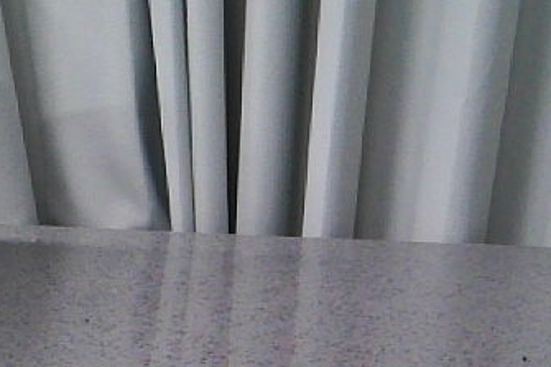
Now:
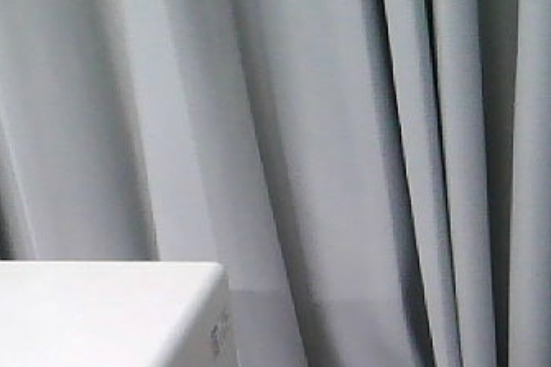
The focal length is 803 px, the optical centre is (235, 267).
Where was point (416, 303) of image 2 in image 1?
[151, 117]
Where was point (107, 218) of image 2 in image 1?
out of view
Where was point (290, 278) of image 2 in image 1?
[17, 81]
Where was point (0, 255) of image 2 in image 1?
out of view
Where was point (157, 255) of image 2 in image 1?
out of view
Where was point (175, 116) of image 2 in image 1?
out of view
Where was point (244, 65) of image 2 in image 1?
out of view
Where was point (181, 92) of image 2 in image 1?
out of view
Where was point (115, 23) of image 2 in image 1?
out of view
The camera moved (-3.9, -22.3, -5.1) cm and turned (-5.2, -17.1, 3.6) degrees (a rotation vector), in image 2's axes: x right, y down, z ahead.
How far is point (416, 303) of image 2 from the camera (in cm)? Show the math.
In image 1: (151, 117)
Lens distortion: small
Corrected for the turn = (151, 117) rotated by (5.2, 17.1, -3.6) degrees = (382, 35)
Parallax in y = 35 - 303 = -268 px
Pixels from centre = 35 - 267 = -232 px
Depth = (focal length · move down - pixels from centre · move ahead) / parallax = (803 · (-22.3) - (-232) · (-5.1)) / (-268) = (-17906.9 - 1183.2) / (-268) = -19090.1 / (-268) = 71.2 cm
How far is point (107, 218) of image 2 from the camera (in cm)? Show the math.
In image 1: out of view, so can't triangulate
Estimated depth ≈ 74.7 cm
